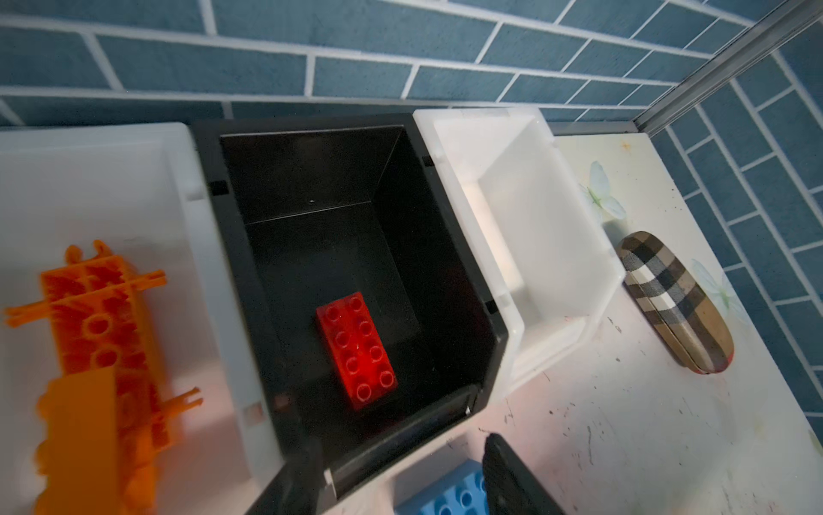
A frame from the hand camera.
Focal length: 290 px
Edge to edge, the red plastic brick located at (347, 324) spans 0.030 m.
